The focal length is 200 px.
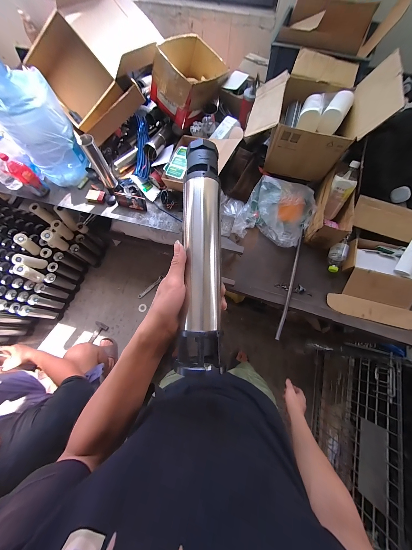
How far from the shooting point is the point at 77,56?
95.5cm

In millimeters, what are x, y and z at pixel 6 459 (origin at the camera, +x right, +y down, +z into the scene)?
(-617, 570, 612)

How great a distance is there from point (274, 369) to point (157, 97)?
175.1 centimetres

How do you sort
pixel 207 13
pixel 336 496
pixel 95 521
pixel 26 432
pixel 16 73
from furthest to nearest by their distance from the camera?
pixel 207 13
pixel 16 73
pixel 26 432
pixel 336 496
pixel 95 521

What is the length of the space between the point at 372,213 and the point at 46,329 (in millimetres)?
2089

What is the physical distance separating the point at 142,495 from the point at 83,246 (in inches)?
60.52

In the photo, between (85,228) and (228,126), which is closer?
(228,126)

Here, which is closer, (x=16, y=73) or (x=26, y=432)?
(x=26, y=432)

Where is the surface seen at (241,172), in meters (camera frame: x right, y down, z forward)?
(0.152, -0.435, 0.845)

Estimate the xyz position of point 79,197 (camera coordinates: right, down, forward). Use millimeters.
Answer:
(-726, -447, 1140)

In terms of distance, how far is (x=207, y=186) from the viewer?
0.33m

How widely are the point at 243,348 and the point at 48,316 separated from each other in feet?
4.67

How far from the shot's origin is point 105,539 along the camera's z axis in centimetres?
17.3

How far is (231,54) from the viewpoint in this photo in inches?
46.22

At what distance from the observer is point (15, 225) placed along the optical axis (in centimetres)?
140.8

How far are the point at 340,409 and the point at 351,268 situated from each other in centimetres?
79.0

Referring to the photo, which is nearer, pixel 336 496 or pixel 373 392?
pixel 336 496

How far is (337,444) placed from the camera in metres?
1.00

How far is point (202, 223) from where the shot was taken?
0.31m

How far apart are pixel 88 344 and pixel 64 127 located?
1066 mm

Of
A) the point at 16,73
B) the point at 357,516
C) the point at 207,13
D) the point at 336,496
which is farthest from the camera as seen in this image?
the point at 207,13

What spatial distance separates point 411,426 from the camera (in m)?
0.87

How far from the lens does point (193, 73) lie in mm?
1154
